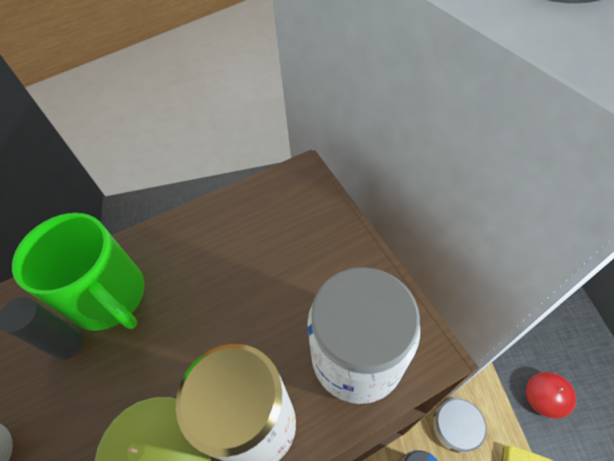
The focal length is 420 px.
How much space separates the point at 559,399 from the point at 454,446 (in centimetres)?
19.2

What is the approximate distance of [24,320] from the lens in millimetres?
338

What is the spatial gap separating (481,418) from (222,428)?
62.8cm

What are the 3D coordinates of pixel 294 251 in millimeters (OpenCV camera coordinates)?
(-13, 22, 450)

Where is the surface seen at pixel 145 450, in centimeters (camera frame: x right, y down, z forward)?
(-10.9, 14.8, 28.5)

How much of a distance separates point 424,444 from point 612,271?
52.8 centimetres

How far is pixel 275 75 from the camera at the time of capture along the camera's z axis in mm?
2556

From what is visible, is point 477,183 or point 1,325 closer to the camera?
point 1,325

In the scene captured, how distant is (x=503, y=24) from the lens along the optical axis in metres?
0.31

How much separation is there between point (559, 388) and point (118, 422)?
708mm

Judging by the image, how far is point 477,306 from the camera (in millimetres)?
510

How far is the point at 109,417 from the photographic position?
1.212ft

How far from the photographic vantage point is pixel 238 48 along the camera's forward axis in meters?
2.72

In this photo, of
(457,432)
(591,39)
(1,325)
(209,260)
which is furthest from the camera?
(457,432)

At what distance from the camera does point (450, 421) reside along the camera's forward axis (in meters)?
0.73

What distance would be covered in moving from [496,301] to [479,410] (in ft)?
1.20

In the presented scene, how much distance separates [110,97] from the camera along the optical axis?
2.52 meters

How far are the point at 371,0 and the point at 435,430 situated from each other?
2.228 ft

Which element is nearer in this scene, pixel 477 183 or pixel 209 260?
pixel 477 183

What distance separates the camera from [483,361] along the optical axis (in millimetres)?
574

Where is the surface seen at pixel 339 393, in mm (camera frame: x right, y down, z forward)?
(27, 132, 344)

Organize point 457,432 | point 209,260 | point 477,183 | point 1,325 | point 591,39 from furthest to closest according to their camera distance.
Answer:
1. point 457,432
2. point 209,260
3. point 477,183
4. point 1,325
5. point 591,39
